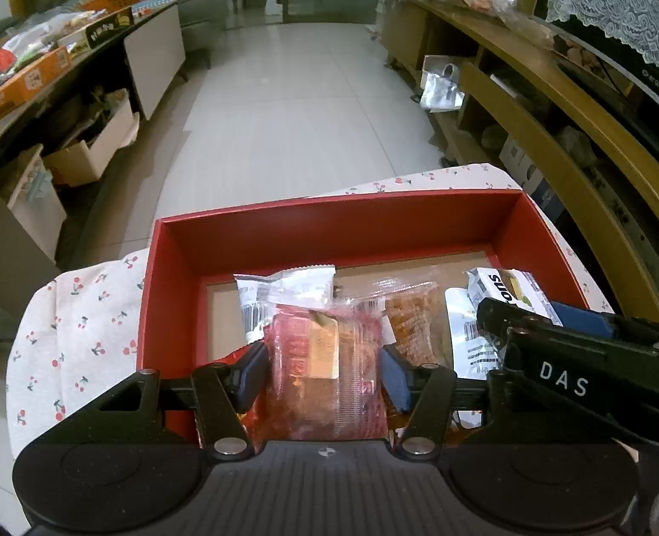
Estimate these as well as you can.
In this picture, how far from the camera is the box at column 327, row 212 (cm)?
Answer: 21.0 centimeters or so.
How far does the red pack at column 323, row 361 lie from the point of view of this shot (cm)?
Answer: Somewhere near 14.0 centimeters.
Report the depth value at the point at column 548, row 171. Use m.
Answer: I'd estimate 0.384 meters.
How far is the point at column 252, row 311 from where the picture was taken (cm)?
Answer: The camera is 20.4 centimeters from the point at column 252, row 311.
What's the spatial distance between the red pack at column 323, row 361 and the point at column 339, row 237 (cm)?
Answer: That's roughly 11.3 centimeters.
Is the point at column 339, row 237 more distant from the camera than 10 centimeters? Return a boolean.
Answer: true
